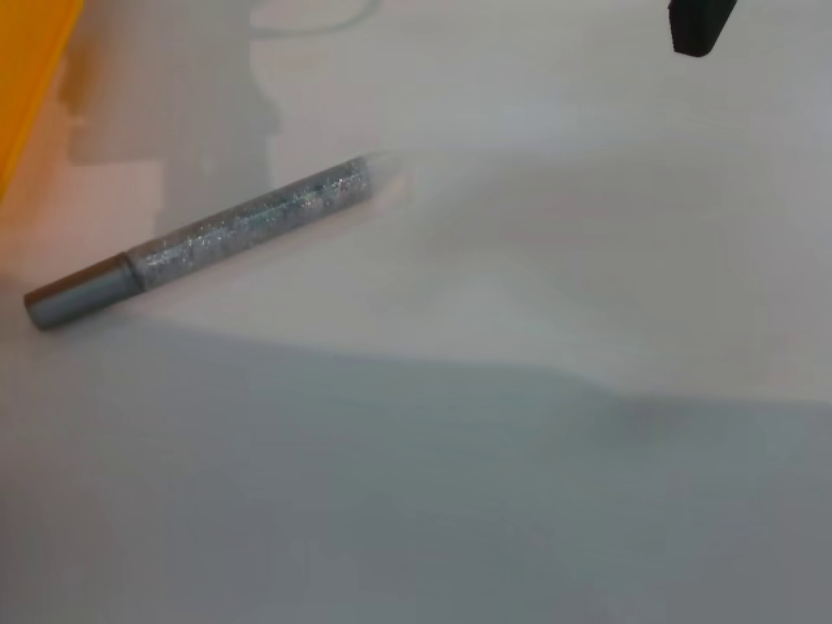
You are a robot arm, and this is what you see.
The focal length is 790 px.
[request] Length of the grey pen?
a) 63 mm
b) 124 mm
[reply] b
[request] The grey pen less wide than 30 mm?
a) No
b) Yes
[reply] b
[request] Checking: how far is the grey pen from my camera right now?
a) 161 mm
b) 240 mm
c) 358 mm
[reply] b
